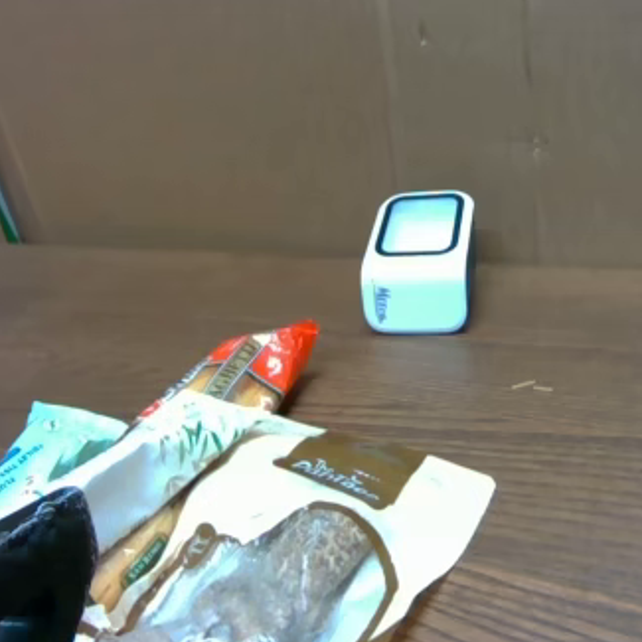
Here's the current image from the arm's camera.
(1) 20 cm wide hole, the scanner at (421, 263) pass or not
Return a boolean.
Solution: true
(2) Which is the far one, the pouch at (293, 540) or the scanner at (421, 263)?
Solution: the scanner
